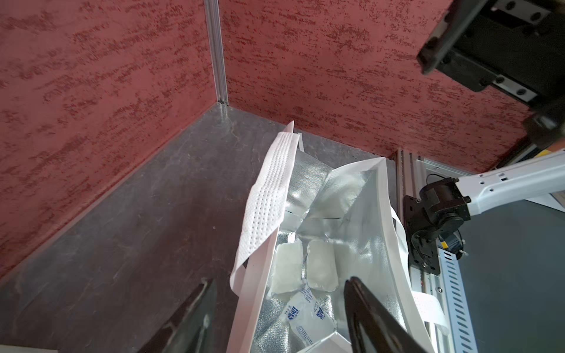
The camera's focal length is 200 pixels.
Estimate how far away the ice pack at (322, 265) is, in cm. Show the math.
Physical size ≈ 6.0 cm
Endpoints: (306, 265), (335, 265)
Apparent size = 335 - 306 = 29 px
Depth = focal length * physical size / apparent size = 200 * 6.0 / 29 = 41.4 cm
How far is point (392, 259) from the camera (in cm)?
20.2
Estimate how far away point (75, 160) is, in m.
0.43
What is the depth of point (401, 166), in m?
0.67
